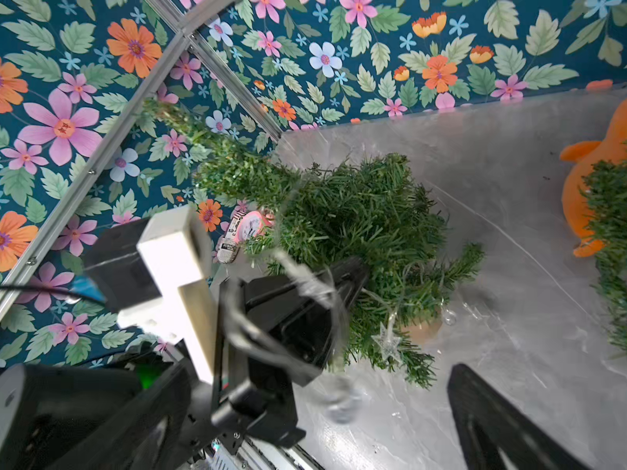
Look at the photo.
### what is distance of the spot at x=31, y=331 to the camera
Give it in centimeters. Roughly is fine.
59

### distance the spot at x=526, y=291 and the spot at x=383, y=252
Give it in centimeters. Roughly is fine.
32

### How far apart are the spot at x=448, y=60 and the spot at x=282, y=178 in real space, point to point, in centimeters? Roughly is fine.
53

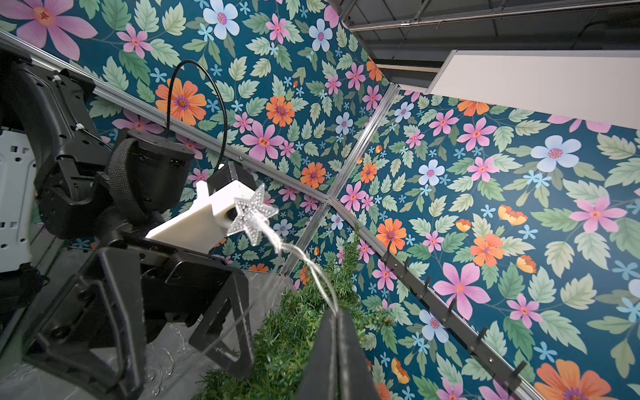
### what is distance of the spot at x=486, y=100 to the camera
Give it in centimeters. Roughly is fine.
78

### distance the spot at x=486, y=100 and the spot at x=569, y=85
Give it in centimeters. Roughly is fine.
20

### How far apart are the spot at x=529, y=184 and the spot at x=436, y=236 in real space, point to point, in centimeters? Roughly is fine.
25

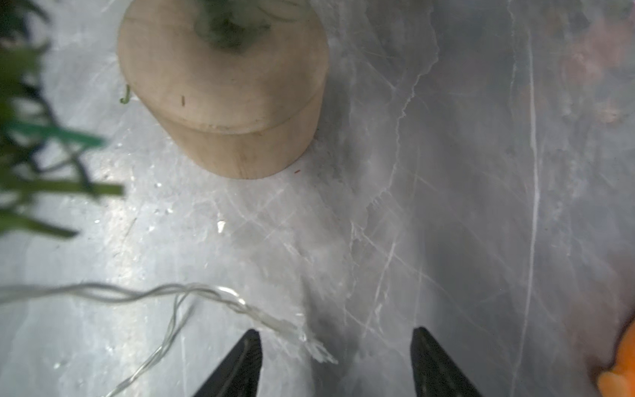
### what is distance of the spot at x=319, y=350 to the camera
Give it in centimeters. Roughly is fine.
14

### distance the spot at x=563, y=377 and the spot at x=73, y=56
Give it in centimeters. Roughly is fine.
35

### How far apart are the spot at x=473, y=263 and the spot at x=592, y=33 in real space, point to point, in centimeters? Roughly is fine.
30

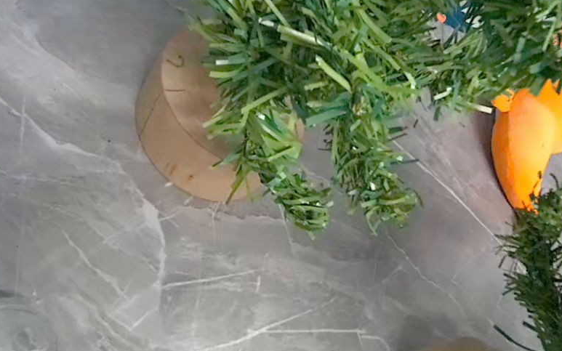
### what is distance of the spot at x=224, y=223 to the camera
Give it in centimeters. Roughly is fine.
34

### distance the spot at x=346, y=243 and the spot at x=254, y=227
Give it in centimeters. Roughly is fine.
8

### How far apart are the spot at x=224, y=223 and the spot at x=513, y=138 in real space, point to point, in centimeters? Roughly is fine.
37

